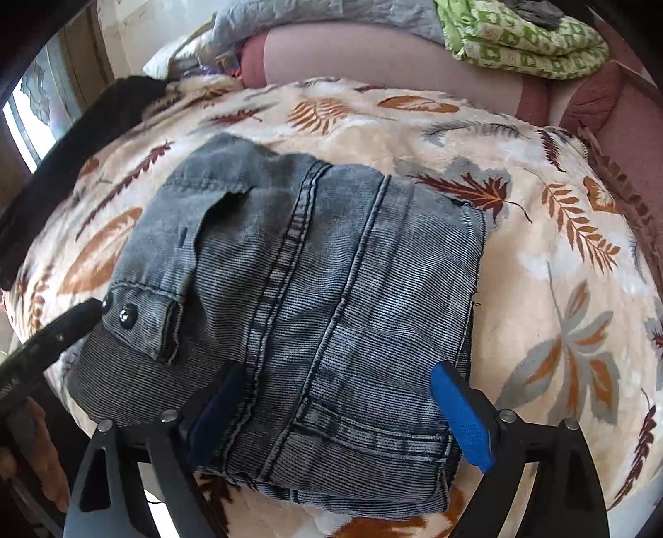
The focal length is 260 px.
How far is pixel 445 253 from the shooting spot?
11.8 centimetres

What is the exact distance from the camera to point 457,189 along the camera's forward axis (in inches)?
8.32

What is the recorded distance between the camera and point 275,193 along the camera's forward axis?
127 mm

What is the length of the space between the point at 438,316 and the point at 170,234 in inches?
5.70

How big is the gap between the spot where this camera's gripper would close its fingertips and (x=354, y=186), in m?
0.095

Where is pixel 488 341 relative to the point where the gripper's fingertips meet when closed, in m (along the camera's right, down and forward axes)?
(0.093, -0.006, 0.005)

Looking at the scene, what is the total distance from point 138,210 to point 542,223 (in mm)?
439

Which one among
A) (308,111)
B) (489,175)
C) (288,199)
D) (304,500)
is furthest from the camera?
(308,111)

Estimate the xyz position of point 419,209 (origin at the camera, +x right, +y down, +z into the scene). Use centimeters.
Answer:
(4.4, -4.4, 12.6)

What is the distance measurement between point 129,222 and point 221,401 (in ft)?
0.856

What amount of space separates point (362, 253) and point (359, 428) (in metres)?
0.076

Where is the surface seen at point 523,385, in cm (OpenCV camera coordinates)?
(11.4, 5.6, 11.6)

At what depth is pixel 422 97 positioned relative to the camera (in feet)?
1.210

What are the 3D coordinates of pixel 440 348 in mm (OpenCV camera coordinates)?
(46, 25, 103)

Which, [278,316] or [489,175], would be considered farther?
[489,175]

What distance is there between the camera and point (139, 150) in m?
0.305

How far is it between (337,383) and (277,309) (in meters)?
0.040

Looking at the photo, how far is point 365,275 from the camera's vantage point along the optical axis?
11.3cm

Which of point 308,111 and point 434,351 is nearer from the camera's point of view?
point 434,351

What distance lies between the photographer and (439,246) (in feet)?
0.389

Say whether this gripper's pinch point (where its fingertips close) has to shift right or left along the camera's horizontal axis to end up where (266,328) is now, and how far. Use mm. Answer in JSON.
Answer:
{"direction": "left", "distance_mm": 30}

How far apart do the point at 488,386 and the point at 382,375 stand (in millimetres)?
75

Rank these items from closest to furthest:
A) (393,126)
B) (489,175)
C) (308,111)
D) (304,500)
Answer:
1. (304,500)
2. (489,175)
3. (393,126)
4. (308,111)

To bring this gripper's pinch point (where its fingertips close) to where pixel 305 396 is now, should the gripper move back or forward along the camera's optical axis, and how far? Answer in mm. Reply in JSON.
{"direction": "back", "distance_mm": 33}

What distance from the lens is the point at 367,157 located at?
0.726ft

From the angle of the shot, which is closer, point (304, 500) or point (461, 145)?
point (304, 500)

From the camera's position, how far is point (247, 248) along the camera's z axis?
10.9 cm
